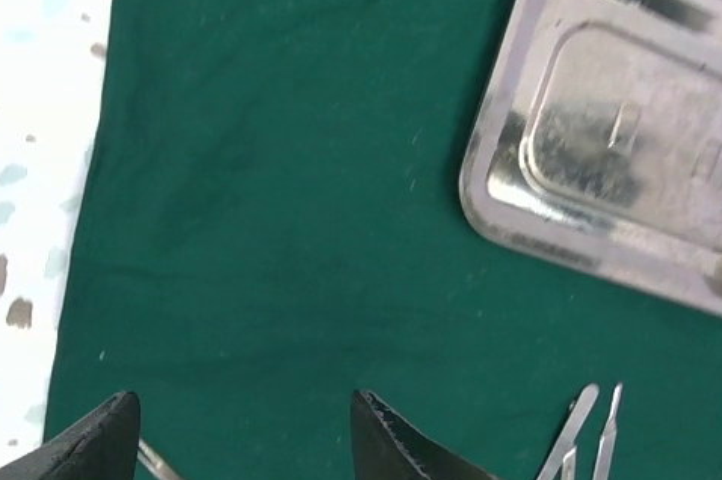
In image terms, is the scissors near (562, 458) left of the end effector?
nope

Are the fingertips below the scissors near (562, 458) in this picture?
nope

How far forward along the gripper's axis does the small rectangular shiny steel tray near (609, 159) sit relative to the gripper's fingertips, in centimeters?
19.7 centimeters

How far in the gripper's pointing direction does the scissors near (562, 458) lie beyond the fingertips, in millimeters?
85 millimeters

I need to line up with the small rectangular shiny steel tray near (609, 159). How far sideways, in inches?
right by 7.7 inches

